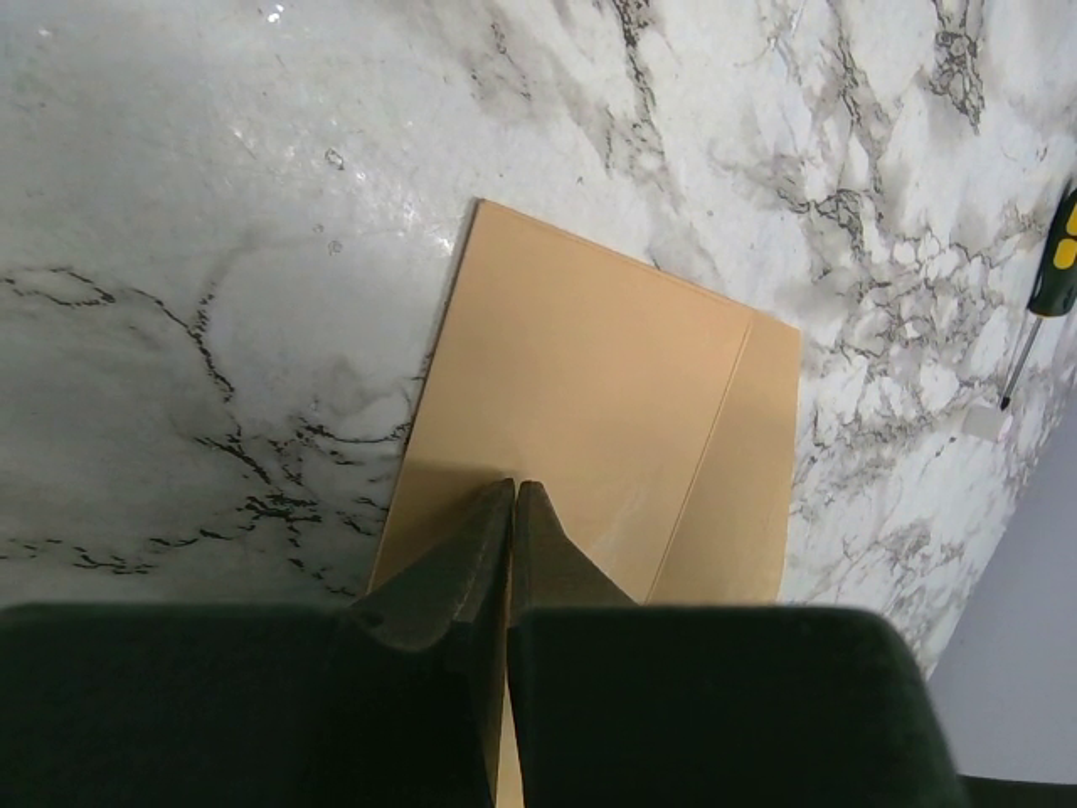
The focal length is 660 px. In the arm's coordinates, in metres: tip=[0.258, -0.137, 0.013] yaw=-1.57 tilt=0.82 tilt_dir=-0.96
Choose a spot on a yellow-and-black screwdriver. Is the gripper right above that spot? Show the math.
Yellow-and-black screwdriver: at (1052, 298)
Spot straight below the gripper: (500, 486)
Error right in the picture ≈ 0.423 m
Error up in the picture ≈ -0.031 m, after correcting for the viewing angle (in raw pixels, the point is above the landing spot)
Picture right, in the arm's axes = (cos(yaw), sin(yaw)) = (cos(-1.57), sin(-1.57)) = (0.001, -1.000)
Picture up, in the arm's axes = (-sin(yaw), cos(yaw)) = (1.000, 0.001)
Move = error right * picture right + error up * picture up = 0.423 * (0.001, -1.000) + (-0.031) * (1.000, 0.001) = (-0.031, -0.423) m
Target = tip + move = (0.258, -0.137) + (-0.031, -0.423) = (0.227, -0.560) m
Distance to move = sqrt((-0.031)^2 + (-0.423)^2) = 0.424 m
Lined up (within 0.02 m)? 0.424 >= 0.02, so no
